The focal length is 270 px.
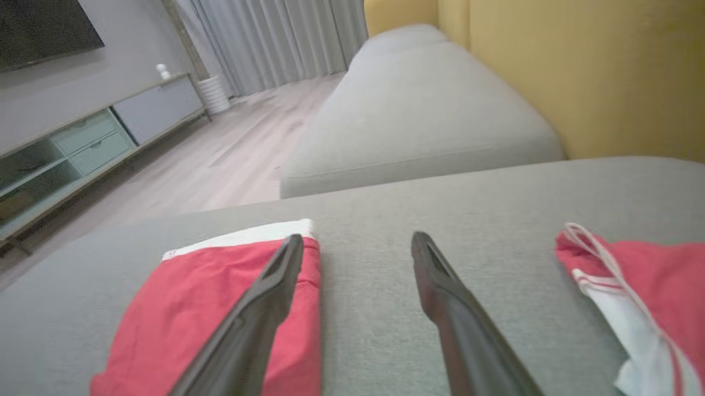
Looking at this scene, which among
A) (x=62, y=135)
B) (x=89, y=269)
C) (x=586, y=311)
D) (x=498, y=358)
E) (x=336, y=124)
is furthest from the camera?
(x=62, y=135)

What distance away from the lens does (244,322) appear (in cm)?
6.9

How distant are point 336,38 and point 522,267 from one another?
3.722m

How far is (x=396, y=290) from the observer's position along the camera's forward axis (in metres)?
0.225

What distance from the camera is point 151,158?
2.320 metres

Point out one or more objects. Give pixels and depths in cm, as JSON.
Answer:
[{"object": "garment", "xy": [209, 313], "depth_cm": 20.4}]

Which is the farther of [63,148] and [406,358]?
[63,148]

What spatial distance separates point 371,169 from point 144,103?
8.179 feet

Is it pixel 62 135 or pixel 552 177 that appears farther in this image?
pixel 62 135

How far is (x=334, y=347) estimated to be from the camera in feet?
0.654

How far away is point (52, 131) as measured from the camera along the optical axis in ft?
5.038

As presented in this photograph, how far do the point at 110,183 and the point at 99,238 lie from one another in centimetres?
212.8

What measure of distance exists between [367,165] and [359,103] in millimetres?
301

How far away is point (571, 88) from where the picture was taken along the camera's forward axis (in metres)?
0.454

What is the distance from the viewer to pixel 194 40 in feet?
9.974

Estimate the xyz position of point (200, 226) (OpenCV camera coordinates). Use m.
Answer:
(-0.230, 0.009, 0.407)

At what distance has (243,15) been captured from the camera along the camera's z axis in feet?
10.387

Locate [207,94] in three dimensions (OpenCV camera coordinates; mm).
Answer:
(-1587, -1382, 2934)
